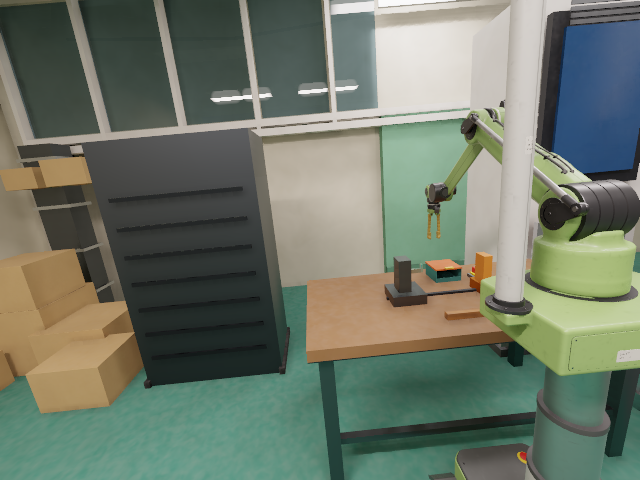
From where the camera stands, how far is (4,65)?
270.4 centimetres

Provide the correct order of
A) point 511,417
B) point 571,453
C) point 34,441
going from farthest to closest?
point 34,441, point 511,417, point 571,453

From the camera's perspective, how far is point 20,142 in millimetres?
2978

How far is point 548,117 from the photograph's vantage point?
1.538 meters

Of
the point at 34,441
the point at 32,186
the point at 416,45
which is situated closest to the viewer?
the point at 34,441

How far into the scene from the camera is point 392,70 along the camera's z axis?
2953 millimetres

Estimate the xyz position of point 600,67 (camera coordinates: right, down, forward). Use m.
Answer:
(1.486, -0.914, 1.469)

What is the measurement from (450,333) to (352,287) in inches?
23.45

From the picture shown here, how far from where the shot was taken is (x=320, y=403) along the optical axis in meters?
1.691

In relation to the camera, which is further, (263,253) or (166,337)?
(166,337)

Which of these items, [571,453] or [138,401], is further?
[138,401]

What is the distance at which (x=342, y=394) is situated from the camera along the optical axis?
174.3cm

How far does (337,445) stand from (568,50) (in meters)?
2.240

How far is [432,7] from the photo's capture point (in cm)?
283.0

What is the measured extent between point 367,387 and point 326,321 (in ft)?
2.773

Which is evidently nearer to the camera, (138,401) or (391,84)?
(138,401)

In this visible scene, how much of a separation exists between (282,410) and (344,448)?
0.438 metres

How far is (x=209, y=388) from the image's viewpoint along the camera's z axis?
1898mm

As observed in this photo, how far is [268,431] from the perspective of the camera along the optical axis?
1538 millimetres

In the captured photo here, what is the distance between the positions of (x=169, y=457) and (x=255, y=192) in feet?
4.896

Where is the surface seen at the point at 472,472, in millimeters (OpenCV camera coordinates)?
(567, 864, 1030)

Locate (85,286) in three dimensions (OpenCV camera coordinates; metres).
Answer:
(-2.146, 0.425, 2.537)

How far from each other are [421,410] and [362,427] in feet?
1.172
